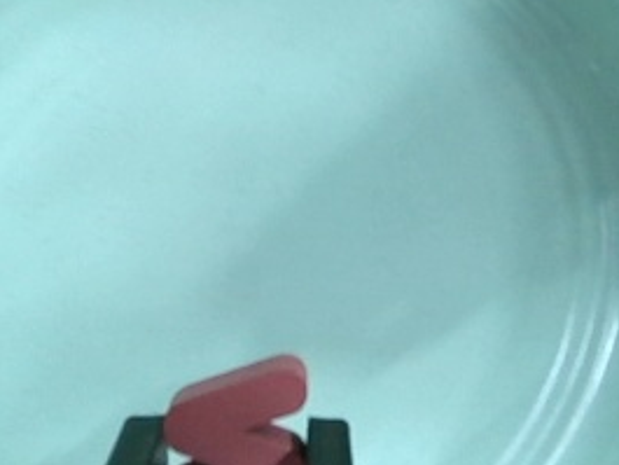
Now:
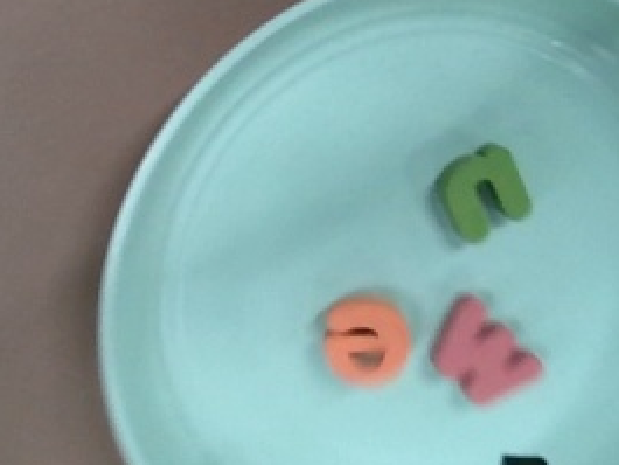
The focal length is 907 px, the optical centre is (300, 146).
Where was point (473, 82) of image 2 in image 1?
[238, 7]
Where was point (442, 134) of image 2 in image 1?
[207, 87]
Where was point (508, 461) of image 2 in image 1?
on the gripper
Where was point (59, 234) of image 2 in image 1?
out of view
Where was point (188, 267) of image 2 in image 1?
out of view
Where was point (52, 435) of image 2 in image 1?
out of view
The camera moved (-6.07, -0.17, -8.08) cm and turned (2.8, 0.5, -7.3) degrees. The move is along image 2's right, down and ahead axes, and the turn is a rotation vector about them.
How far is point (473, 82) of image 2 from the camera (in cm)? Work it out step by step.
Same point in image 1: (238, 7)
Lens distortion: small
Without the rotation = (238, 7) rotated by (-2.8, -0.5, 7.3) degrees = (246, 45)
Parallax in x = 246 - 473 = -227 px
Pixels from centre = 246 - 300 = -54 px
Depth = (focal length · move right - pixels from centre · move ahead) / parallax = (907 · (-6.07) - (-54) · (-8.08)) / (-227) = (-5505.49 - 436.32) / (-227) = -5941.81 / (-227) = 26.2 cm
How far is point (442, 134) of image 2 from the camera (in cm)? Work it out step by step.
Same point in image 1: (207, 87)
Lens distortion: small
Without the rotation = (207, 87) rotated by (-2.8, -0.5, 7.3) degrees = (205, 119)
Parallax in x = 205 - 442 = -237 px
Pixels from centre = 205 - 300 = -95 px
Depth = (focal length · move right - pixels from centre · move ahead) / parallax = (907 · (-6.07) - (-95) · (-8.08)) / (-237) = (-5505.49 - 767.6) / (-237) = -6273.09 / (-237) = 26.5 cm
